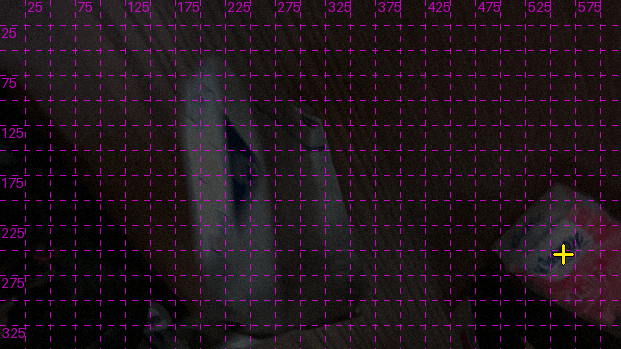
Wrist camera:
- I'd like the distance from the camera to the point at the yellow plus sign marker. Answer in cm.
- Roughly 16.7 centimeters
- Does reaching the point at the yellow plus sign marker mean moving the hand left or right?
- Right
